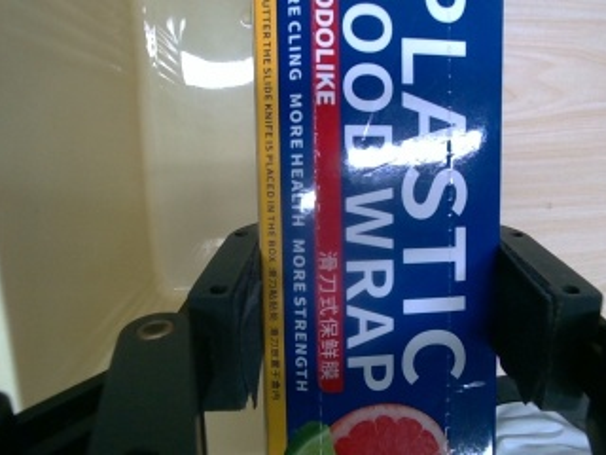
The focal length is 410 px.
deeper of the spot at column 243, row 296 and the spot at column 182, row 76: The spot at column 182, row 76
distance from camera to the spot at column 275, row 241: 85 millimetres
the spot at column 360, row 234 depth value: 85 millimetres
